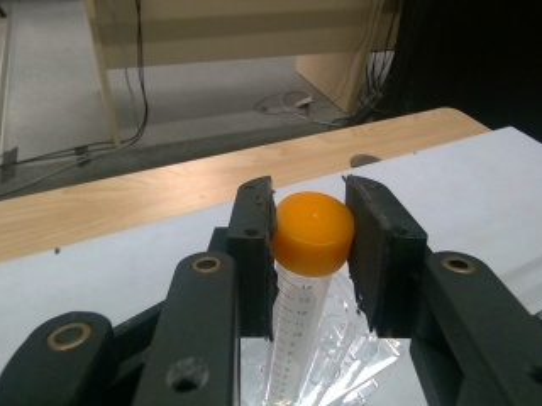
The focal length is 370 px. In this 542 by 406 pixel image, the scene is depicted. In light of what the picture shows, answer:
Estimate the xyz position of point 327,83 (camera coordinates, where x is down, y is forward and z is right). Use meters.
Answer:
(-0.664, 2.043, 0.316)

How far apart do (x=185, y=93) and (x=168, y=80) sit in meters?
0.20

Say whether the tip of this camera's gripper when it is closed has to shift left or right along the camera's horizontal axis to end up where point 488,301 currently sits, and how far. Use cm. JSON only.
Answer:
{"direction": "right", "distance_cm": 2.7}

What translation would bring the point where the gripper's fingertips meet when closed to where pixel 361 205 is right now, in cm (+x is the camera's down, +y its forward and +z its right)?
(-0.7, -2.1, 1.3)

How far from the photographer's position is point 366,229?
0.09 m

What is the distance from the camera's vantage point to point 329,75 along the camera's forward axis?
78.98 inches

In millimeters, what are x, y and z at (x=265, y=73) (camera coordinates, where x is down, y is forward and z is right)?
(-802, 2275, -36)

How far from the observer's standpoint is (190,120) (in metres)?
1.77

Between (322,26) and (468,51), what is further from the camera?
(322,26)

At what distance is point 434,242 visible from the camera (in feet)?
1.13

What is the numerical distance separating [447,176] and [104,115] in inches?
66.64

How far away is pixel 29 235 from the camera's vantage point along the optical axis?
0.33 meters

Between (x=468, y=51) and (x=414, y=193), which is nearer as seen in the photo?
(x=414, y=193)

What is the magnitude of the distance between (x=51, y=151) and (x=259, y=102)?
1027 mm

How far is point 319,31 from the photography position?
1.62 m

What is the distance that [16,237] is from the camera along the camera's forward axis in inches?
12.73

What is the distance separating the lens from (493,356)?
51 millimetres

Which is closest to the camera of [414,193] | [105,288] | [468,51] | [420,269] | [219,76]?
[420,269]

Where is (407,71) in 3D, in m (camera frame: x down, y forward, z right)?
(-0.490, 1.367, 0.509)

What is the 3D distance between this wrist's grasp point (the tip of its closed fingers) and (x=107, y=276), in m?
0.22

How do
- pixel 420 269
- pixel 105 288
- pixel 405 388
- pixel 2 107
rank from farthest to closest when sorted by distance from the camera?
pixel 2 107 > pixel 105 288 > pixel 405 388 > pixel 420 269

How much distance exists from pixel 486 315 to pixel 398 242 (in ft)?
0.07

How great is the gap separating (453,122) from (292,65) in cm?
202.0

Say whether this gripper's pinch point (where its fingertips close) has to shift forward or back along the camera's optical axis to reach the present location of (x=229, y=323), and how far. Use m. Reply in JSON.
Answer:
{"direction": "back", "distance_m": 0.056}

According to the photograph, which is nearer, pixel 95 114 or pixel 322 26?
pixel 322 26

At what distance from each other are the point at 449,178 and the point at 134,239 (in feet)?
1.14

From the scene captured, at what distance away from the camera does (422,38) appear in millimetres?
1292
